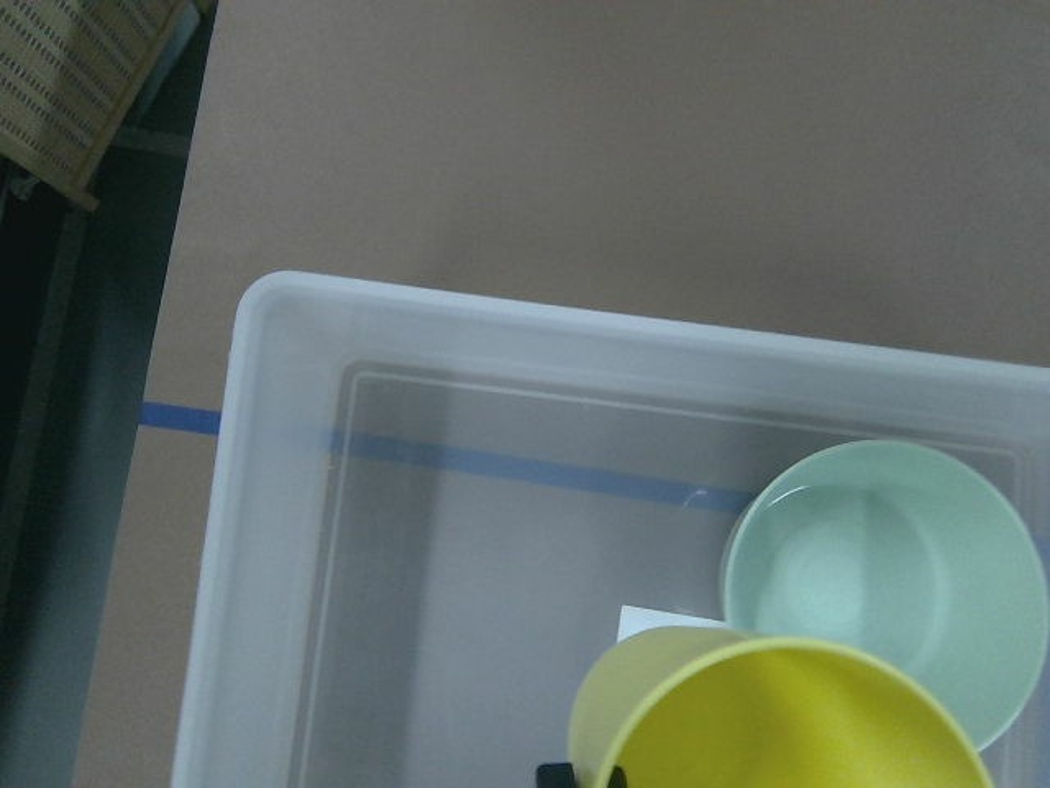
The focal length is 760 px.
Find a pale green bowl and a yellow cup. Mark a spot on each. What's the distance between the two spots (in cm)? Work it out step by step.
Pale green bowl: at (880, 549), depth ≈ 32.0 cm
Yellow cup: at (766, 734), depth ≈ 21.9 cm
Offset across the image ≈ 8.6 cm
Depth offset = 32.0 - 21.9 = 10.1 cm
Total distance = sqrt(offset across the image^2 + depth offset^2) = sqrt(8.6^2 + 10.1^2) = 13.3 cm
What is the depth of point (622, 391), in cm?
32.1
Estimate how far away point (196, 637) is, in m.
0.211
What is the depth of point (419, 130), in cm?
33.0
